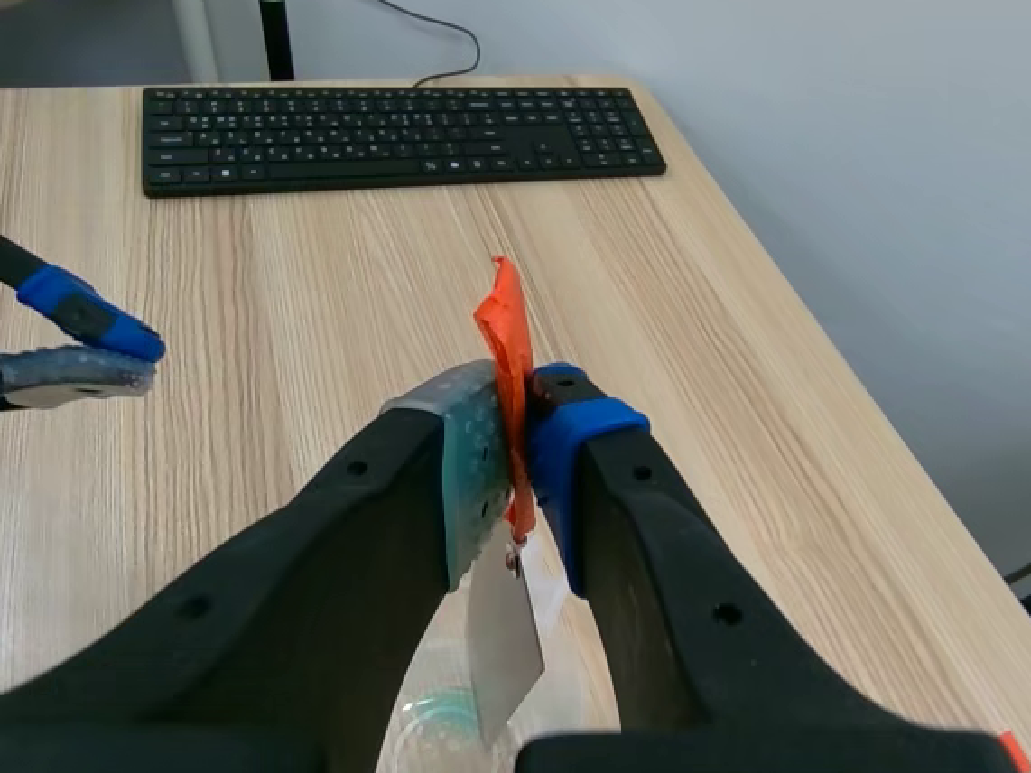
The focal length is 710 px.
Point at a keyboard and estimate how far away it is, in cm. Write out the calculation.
Position in the image: (213, 141)
Edge pixels: (143, 142), (654, 142)
Span in pixels = 654 - 143 = 511 px
Physical span ≈ 40.9 cm
Distance = focal length * physical span / span in pixels = 710 * 40.9 / 511 = 56.8 cm
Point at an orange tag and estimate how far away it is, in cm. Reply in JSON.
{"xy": [499, 315], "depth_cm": 11.4}
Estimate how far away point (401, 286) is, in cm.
49.2
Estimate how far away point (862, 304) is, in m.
0.817
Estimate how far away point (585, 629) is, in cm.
37.1
